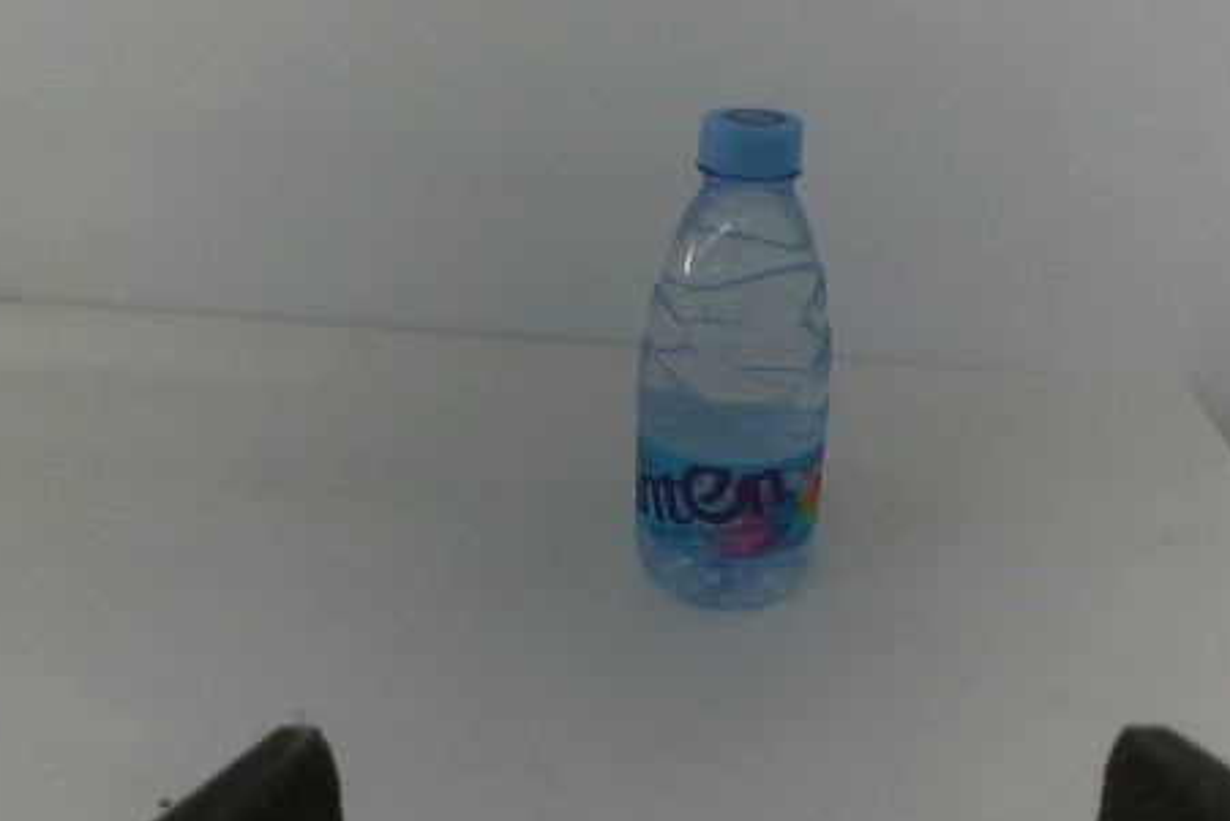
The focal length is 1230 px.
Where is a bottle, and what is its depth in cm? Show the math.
Position in the image: (737, 342)
Edges: (722, 607), (748, 109)
Span in pixels = sqrt((748 - 722)^2 + (607 - 109)^2) = 499 px
Actual span: about 16.7 cm
Distance from the camera = focal length * actual span / span in pixels = 1230 * 16.7 / 499 = 41.2 cm
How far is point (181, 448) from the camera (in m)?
0.525
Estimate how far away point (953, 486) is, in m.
0.527
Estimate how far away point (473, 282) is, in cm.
63.2
